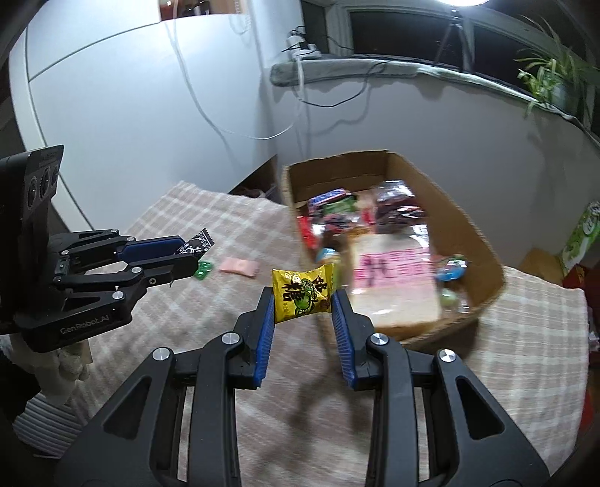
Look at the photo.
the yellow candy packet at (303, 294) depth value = 11.4 cm.
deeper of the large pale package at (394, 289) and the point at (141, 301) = The point at (141, 301).
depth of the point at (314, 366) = 17.9 cm.
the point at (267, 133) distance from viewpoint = 71.8 cm.
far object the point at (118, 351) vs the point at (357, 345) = The point at (118, 351).
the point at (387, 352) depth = 6.5 cm.
